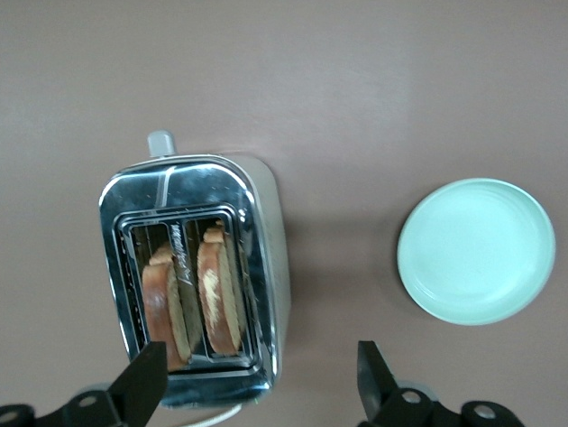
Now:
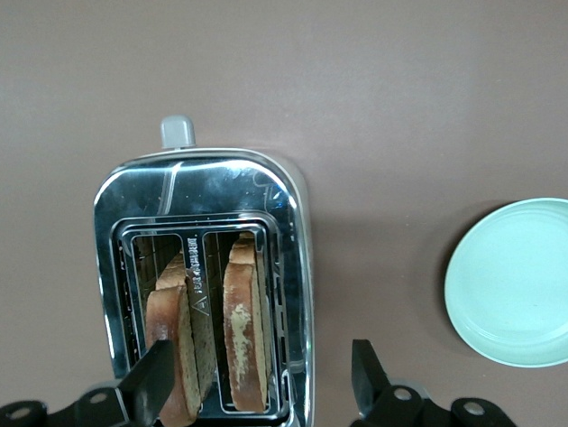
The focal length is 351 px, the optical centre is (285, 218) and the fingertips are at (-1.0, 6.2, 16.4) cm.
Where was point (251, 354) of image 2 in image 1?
[221, 306]
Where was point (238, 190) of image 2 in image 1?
[207, 187]
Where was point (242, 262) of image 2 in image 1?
[214, 241]
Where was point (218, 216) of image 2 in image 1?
[193, 207]
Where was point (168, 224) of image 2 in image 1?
[156, 215]
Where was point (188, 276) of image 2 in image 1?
[174, 255]
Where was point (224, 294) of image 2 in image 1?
[198, 263]
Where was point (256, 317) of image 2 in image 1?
[224, 281]
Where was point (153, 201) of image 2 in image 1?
[144, 199]
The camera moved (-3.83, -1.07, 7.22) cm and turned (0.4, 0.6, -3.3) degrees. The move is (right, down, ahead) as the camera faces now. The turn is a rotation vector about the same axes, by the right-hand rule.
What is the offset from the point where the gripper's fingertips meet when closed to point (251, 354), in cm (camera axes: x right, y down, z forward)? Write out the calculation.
In image 1: (221, 306)
Lens distortion: small
Corrected for the turn = (221, 306) rotated by (-0.4, -0.6, 3.3) degrees = (212, 305)
Parallax in y = 305 - 354 = -49 px
Pixels from centre = 305 - 218 = 87 px
Depth = (focal length · move down - pixels from centre · move ahead) / parallax = (351 · (-1.07) - 87 · 7.22) / (-49) = (-375.57 - 628.14) / (-49) = -1003.71 / (-49) = 20.5 cm
Right of the camera = (x - centre x) · depth / focal length = (251 - 285) · 20.5 / 351 = -2.0 cm
Down from the camera = (y - centre y) · depth / focal length = (354 - 218) · 20.5 / 351 = 7.9 cm
From the fingertips = (right, down, depth) - fingertips = (-2.0, 7.9, 20.5) - (-1.0, 6.2, 16.4) = (-1.0, 1.7, 4.1) cm
Would closing now pinch that exact spot? no
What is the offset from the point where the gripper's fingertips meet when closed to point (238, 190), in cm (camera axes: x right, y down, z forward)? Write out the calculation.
In image 1: (207, 187)
Lens distortion: small
Corrected for the turn = (207, 187) rotated by (-0.4, -0.6, 3.3) degrees = (205, 185)
Parallax in x = 205 - 238 = -33 px
Pixels from centre = 205 - 285 = -80 px
Depth = (focal length · move right - pixels from centre · move ahead) / parallax = (351 · (-3.83) - (-80) · 7.22) / (-33) = (-1344.33 - (-577.6)) / (-33) = -766.73 / (-33) = 23.2 cm
Right of the camera = (x - centre x) · depth / focal length = (238 - 285) · 23.2 / 351 = -3.1 cm
Down from the camera = (y - centre y) · depth / focal length = (190 - 218) · 23.2 / 351 = -1.9 cm
From the fingertips = (right, down, depth) - fingertips = (-3.1, -1.9, 23.2) - (-1.0, 6.2, 16.4) = (-2.1, -8.1, 6.8) cm
Would closing now pinch that exact spot? no
